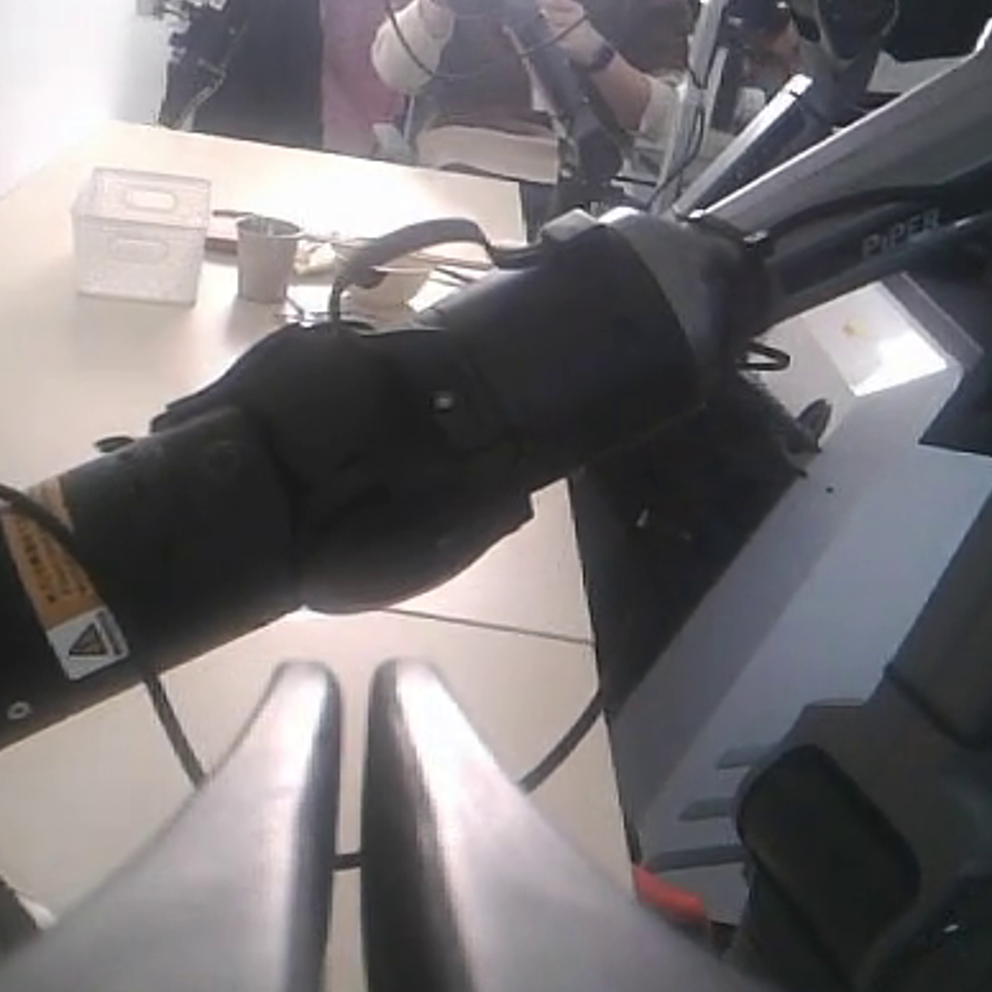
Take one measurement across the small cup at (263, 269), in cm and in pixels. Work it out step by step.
Actual size ≈ 8.9 cm
Edge pixels: (259, 303), (270, 217)
Size in pixels = √((270 - 259)² + (303 - 217)²) = 87 px
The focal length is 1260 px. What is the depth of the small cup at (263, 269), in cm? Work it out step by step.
Depth = focal length × actual size / size in pixels = 1260 × 8.9 / 87 = 128.9 cm
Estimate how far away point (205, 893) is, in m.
0.074
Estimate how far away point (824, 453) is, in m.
1.188
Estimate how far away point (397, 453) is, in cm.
35.6
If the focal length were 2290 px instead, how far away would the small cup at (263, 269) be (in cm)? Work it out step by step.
Depth = focal length × actual size / size in pixels = 2290 × 8.9 / 87 = 234.3 cm
